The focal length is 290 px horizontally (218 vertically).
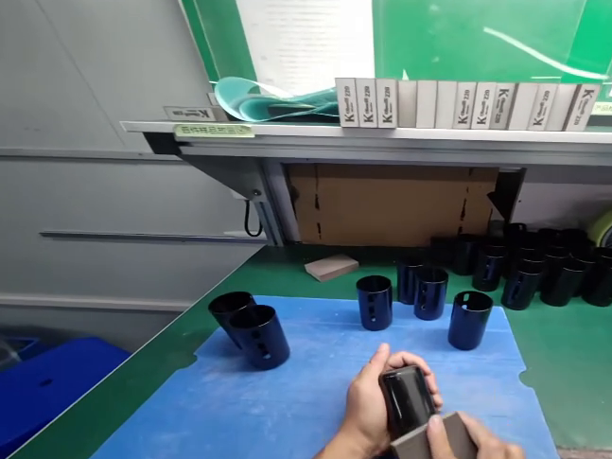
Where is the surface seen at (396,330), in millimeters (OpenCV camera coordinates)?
(143, 225, 457)

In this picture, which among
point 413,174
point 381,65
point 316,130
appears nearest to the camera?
point 316,130

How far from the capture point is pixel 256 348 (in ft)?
1.35

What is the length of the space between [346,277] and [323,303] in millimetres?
106

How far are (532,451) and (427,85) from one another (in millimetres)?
574

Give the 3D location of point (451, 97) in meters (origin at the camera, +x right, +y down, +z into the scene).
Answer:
(0.179, -0.224, 0.357)

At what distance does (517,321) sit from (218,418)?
1.549 feet

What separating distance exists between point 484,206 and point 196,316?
0.69 meters

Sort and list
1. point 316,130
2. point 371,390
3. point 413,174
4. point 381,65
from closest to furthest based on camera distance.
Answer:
point 371,390
point 316,130
point 381,65
point 413,174

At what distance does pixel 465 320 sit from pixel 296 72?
2.024ft

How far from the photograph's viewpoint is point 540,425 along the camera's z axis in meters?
0.25

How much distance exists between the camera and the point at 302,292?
0.64 metres

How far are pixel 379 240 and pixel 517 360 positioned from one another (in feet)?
1.63

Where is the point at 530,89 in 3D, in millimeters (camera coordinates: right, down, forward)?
(267, -233, 314)

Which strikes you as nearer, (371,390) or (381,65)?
(371,390)

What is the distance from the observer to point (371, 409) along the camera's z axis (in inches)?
10.76

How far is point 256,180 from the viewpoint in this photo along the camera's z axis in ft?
2.50

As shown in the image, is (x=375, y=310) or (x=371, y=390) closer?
(x=371, y=390)

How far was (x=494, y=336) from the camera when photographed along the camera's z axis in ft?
1.29

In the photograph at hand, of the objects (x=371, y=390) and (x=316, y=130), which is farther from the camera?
(x=316, y=130)

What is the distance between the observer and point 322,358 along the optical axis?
437 mm

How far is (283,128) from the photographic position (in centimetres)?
45.9

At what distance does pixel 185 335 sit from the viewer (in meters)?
0.56
